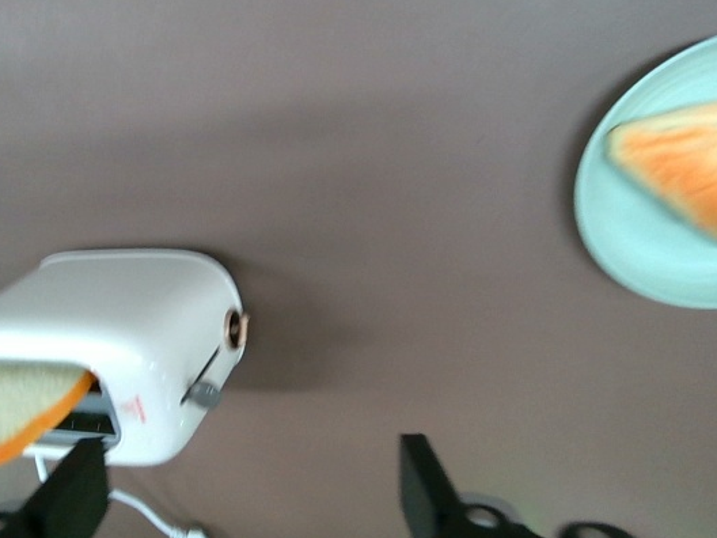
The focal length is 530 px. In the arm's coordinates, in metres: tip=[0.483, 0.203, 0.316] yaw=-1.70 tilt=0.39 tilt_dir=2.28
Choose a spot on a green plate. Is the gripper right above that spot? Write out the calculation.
Green plate: pixel (645, 246)
Spot straight below the gripper: (379, 169)
Offset right in the image: about 0.207 m
Offset up in the image: about -0.049 m
Image right, in the arm's axes = (cos(yaw), sin(yaw)) = (cos(-1.70), sin(-1.70)) = (-0.129, -0.992)
Image up, in the arm's axes = (-sin(yaw), cos(yaw)) = (0.992, -0.129)
Move = offset right * image right + offset up * image up = 0.207 * (-0.129, -0.992) + (-0.049) * (0.992, -0.129) = (-0.075, -0.199) m
Goal = tip + move = (0.483, 0.203) + (-0.075, -0.199) = (0.408, 0.004) m
Length of the move = sqrt((-0.075)^2 + (-0.199)^2) = 0.213 m
Lined up (within 0.02 m)? 0.213 >= 0.02, so no
